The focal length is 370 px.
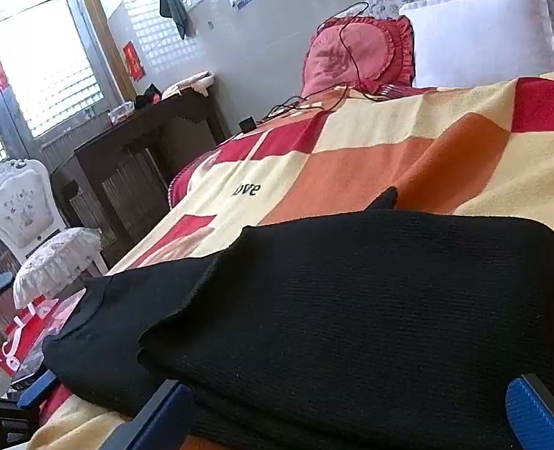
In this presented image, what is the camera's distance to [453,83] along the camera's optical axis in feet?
2.350

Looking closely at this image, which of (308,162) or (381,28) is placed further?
(381,28)

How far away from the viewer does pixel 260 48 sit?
1.672m

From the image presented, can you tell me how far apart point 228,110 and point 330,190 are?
6.015ft

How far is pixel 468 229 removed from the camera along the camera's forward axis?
0.149 metres

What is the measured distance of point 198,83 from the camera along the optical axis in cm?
192.1

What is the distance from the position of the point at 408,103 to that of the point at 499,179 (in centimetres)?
15.5

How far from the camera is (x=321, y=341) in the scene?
138 mm

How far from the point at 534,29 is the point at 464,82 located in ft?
0.714

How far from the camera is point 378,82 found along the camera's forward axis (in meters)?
0.869

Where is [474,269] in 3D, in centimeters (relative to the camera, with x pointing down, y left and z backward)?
(1.6, -7.8, -13.1)

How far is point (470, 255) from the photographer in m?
0.137

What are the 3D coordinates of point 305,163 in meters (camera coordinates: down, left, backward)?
(-0.068, -0.030, -0.410)

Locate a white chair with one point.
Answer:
[21, 215]

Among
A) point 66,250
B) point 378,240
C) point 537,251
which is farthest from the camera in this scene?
point 66,250

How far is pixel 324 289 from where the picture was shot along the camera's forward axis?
0.521 feet

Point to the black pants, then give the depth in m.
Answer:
(372,330), 0.131 m

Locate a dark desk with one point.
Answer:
[148,148]

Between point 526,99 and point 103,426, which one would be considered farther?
point 526,99

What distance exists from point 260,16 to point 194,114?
0.648 meters
